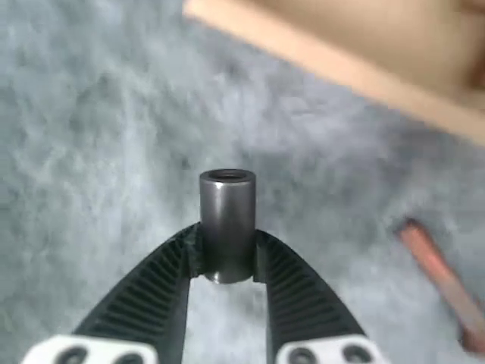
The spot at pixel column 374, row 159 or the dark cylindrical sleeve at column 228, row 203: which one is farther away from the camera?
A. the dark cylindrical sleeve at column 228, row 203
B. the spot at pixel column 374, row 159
B
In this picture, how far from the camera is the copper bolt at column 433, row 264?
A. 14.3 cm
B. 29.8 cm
A
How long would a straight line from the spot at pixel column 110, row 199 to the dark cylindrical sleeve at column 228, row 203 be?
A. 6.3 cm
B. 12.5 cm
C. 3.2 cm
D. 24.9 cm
A
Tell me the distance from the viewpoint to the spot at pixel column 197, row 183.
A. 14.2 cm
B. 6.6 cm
A
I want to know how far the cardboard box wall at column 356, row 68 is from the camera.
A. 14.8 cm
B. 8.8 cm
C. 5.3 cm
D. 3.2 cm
B
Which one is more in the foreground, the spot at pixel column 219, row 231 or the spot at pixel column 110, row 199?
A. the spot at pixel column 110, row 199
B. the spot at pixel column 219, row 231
B
